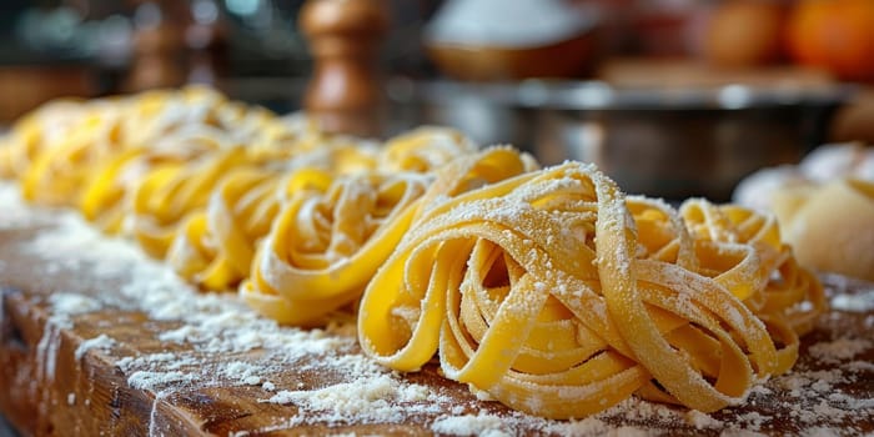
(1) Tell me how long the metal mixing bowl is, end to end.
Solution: Best guess, 23.0 cm.
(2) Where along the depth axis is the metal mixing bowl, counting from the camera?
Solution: Approximately 77.6 cm.
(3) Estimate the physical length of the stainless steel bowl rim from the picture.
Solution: It's 26.7 cm long.
